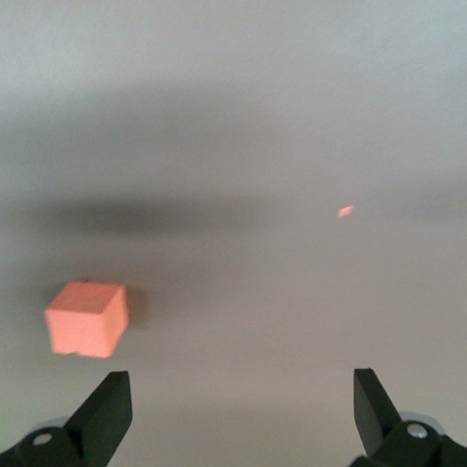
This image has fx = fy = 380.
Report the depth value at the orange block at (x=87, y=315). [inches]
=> 16.0 in
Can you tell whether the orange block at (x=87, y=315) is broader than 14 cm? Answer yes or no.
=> no
